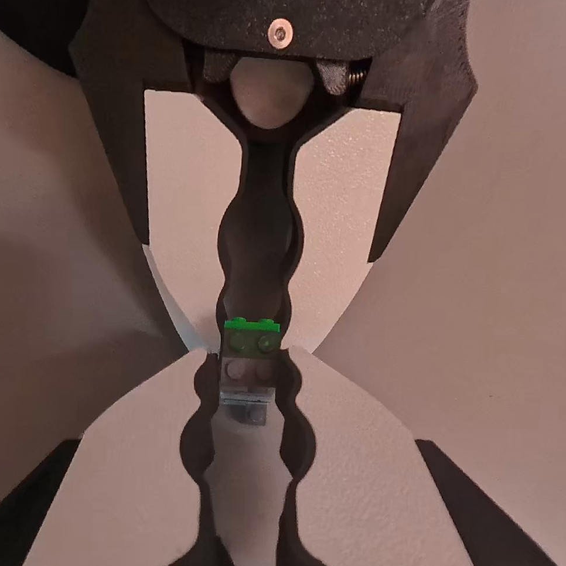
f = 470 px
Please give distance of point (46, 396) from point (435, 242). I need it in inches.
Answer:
Somewhere around 6.8 in.
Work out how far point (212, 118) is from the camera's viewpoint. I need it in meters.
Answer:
Roughly 0.137 m from the viewpoint.
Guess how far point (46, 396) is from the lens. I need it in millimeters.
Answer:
176 mm from the camera.
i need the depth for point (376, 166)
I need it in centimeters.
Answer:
Somewhere near 14.3 cm.
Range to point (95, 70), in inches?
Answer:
5.2 in, roughly.
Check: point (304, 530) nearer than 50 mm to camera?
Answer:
No
